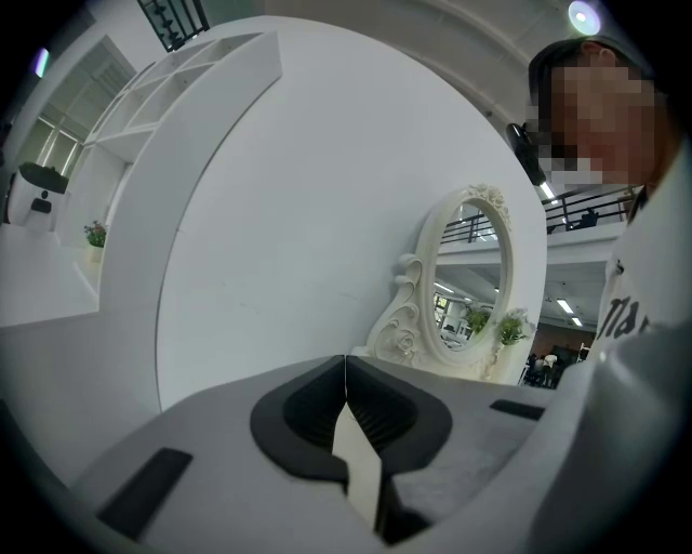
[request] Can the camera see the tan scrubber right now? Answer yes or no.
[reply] No
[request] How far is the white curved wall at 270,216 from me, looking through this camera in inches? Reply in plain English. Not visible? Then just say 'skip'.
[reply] The z-distance from the camera to the white curved wall at 270,216 is 18.4 inches.
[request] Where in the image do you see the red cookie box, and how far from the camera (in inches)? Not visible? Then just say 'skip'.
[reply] skip
